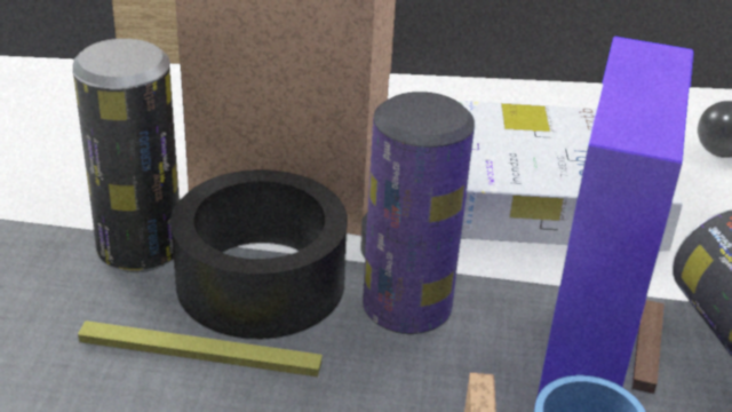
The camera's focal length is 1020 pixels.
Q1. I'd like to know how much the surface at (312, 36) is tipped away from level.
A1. roughly 90 degrees

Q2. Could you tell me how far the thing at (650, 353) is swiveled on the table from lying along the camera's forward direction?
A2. roughly 14 degrees

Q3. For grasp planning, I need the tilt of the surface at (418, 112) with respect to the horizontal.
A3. roughly 0 degrees

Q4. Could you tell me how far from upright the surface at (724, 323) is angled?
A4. roughly 0 degrees

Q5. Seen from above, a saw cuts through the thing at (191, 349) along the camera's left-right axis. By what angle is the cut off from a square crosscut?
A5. roughly 83 degrees

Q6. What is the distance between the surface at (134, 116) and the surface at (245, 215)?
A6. roughly 11 centimeters

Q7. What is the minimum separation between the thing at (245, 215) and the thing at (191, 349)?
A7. roughly 1 centimeter

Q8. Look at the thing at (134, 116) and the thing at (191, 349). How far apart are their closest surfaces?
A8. roughly 5 centimeters

